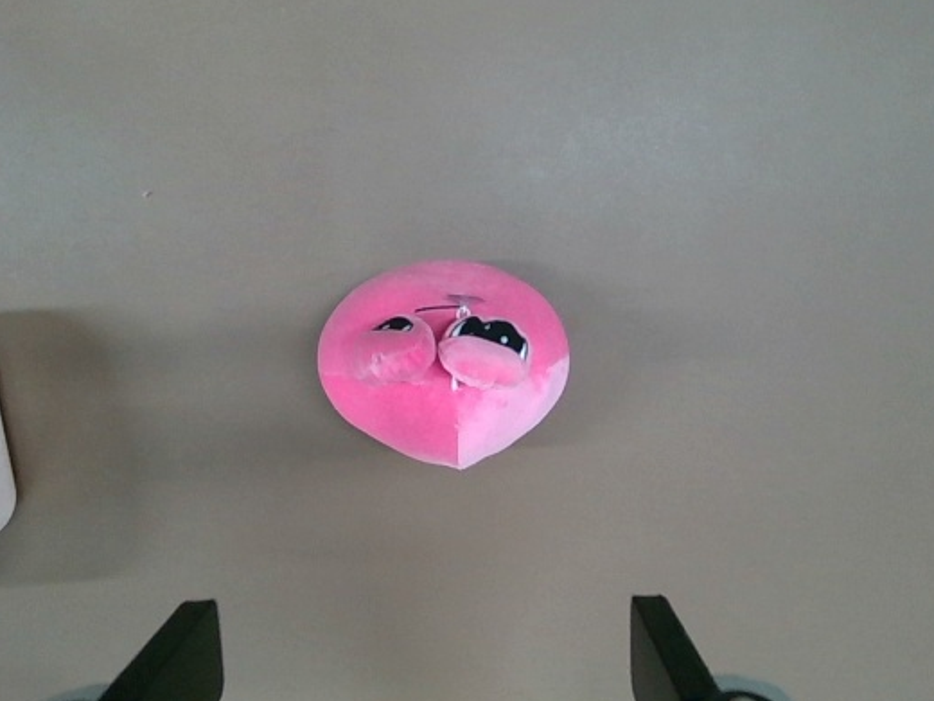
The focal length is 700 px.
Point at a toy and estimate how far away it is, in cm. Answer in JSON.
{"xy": [442, 356], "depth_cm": 42.8}
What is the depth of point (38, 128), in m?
0.57
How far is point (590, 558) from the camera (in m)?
0.63
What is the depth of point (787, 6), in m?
0.54
